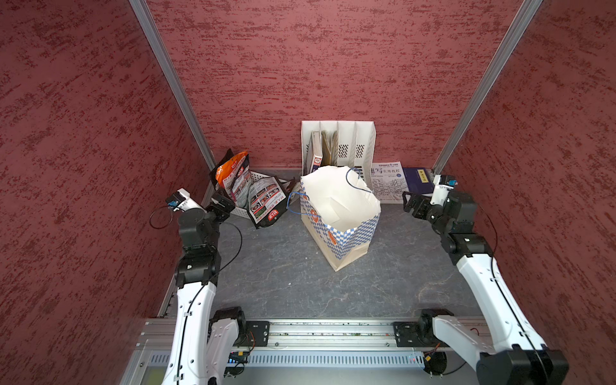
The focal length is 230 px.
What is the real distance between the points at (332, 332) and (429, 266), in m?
0.448
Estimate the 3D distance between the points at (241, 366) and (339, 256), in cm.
44.1
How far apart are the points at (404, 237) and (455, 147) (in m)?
0.522
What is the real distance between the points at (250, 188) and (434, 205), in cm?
73.2
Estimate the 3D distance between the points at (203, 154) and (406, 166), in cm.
105.4
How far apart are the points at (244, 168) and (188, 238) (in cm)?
50.6
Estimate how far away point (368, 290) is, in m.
0.849
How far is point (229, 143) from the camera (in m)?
1.151
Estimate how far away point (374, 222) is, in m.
0.770
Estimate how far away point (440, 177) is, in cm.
67.3
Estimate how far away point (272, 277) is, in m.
0.874
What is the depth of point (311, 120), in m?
1.051
